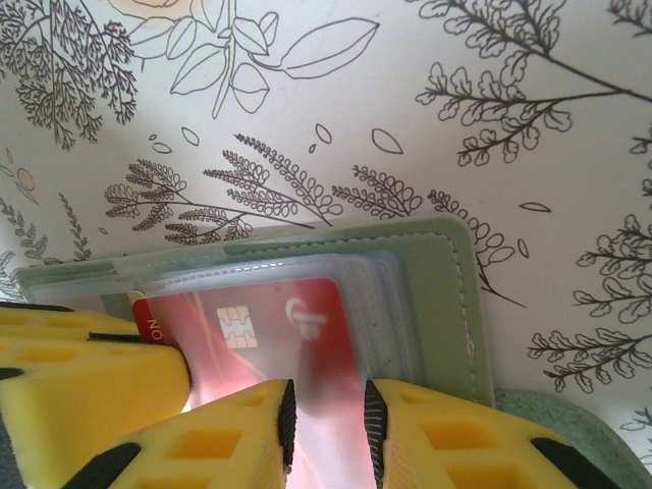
Depth ordering question: the surface at (111, 264) in front of the surface at (231, 209) relative to the camera? Reply YES or NO.
NO.
Less than 5 cm between the lens and the surface at (107, 342)? Reply YES or NO.
NO.
Give the depth of the surface at (208, 255) relative to the camera. Round it.
About 10 cm.
